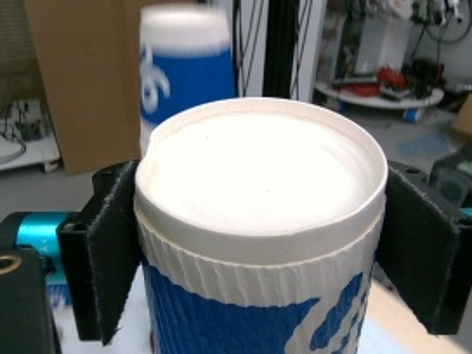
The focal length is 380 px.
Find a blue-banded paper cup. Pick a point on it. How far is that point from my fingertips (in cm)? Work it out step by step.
Where the fingertips would meet: at (255, 236), depth ≈ 11.2 cm
Blue-banded paper cup: at (262, 170), depth ≈ 9.4 cm
Ahead = object depth - fingertip depth = 9.4 - 11.2 = -1.8 cm
Right of the fingertips ≈ 0.0 cm
Down from the fingertips ≈ -1.8 cm
Distance = √(ahead² + right² + down²) = √((-1.8)² + 0.0² + (-1.8)²) = 2.5 cm
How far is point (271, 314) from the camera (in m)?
0.081
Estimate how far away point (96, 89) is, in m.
1.791
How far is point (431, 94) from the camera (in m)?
2.710
